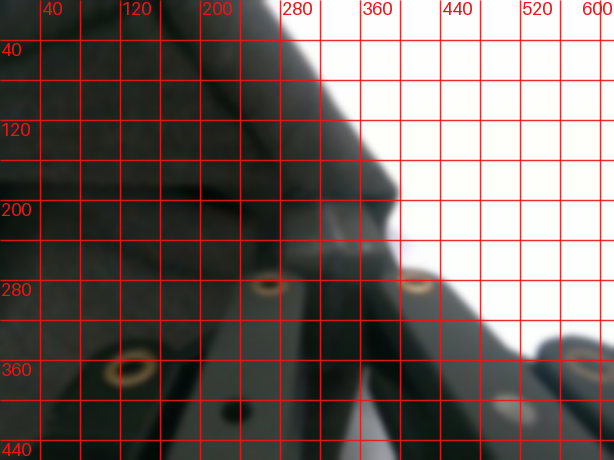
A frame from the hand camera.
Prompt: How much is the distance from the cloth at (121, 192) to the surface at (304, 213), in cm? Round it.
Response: 6 centimetres

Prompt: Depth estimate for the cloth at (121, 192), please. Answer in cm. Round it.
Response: 13 centimetres

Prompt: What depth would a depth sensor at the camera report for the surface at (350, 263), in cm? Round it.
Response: 8 centimetres

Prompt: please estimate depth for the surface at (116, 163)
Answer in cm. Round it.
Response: 11 centimetres

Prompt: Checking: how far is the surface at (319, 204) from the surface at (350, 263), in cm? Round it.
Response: 3 centimetres

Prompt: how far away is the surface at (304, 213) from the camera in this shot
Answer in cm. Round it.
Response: 10 centimetres

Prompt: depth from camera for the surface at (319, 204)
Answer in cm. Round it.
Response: 11 centimetres

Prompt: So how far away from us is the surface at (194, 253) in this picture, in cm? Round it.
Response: 13 centimetres

